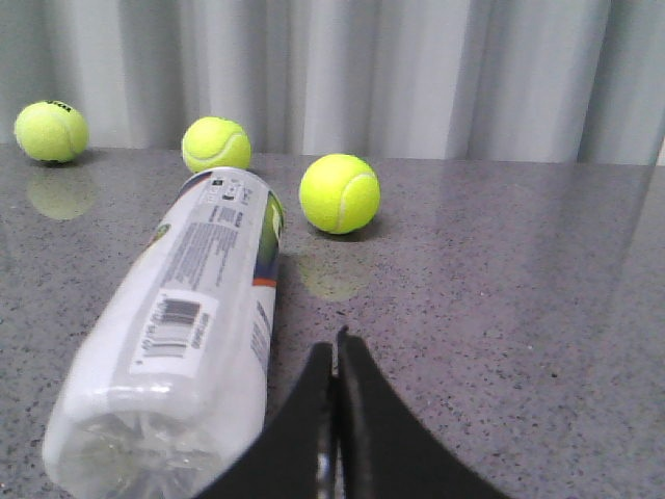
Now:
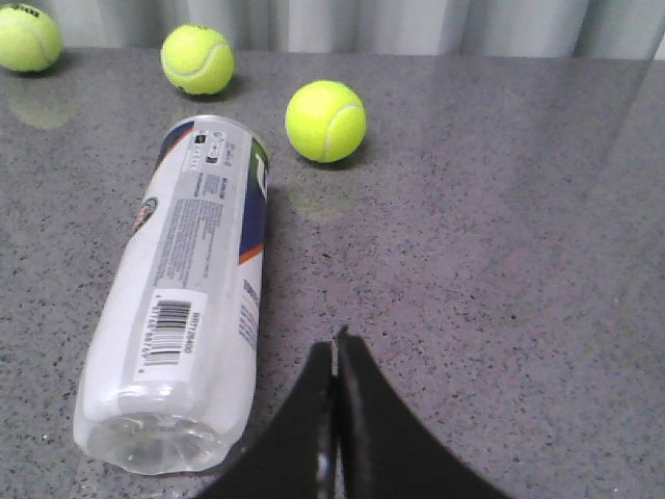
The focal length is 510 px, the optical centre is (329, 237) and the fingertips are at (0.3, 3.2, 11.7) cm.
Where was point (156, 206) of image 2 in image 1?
[168, 229]
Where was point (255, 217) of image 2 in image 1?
[269, 257]
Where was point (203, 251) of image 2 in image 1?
[216, 264]
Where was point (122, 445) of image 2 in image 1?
[96, 478]
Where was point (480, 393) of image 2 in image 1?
[526, 452]
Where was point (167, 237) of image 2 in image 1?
[178, 250]
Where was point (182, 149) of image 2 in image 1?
[198, 189]
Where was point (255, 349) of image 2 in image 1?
[266, 376]
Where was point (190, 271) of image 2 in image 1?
[201, 278]
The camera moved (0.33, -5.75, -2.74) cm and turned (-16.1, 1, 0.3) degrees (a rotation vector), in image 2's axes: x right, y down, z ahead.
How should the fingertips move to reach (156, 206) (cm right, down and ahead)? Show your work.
Same point in image 1: (168, 229)
Lens distortion: small
With the camera's turn undone = (168, 229) rotated by (16.1, -1, -0.3) degrees = (150, 82)
Disparity in y = 82 - 206 = -124 px
Pixels from centre = 82 - 237 = -155 px
Depth = (focal length · move down - pixels from centre · move ahead) / disparity = (510 · (-5.75) - (-155) · (-2.74)) / (-124) = (-2932.5 - 424.7) / (-124) = -3357.2 / (-124) = 27.1 cm
Right of the camera = (x - centre x) · depth / focal length = (156 - 329) · 27.1 / 510 = -9.2 cm
Down from the camera = (y - centre y) · depth / focal length = (206 - 237) · 27.1 / 510 = -1.6 cm
Offset = (right, down, depth) - fingertips = (-9.2, -1.6, 27.1) - (0.3, 3.2, 11.7) = (-9.5, -4.8, 15.4) cm
Would the fingertips close on that exact spot? no
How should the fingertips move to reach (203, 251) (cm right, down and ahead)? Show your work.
Same point in image 1: (216, 264)
Lens distortion: small
With the camera's turn undone = (216, 264) rotated by (16.1, -1, -0.3) degrees = (203, 119)
Disparity in y = 119 - 251 = -132 px
Pixels from centre = 119 - 237 = -118 px
Depth = (focal length · move down - pixels from centre · move ahead) / disparity = (510 · (-5.75) - (-118) · (-2.74)) / (-132) = (-2932.5 - 323.32) / (-132) = -3255.82 / (-132) = 24.7 cm
Right of the camera = (x - centre x) · depth / focal length = (203 - 329) · 24.7 / 510 = -6.1 cm
Down from the camera = (y - centre y) · depth / focal length = (251 - 237) · 24.7 / 510 = 0.7 cm
Offset = (right, down, depth) - fingertips = (-6.1, 0.7, 24.7) - (0.3, 3.2, 11.7) = (-6.4, -2.5, 13.0) cm
Would the fingertips close on that exact spot? no
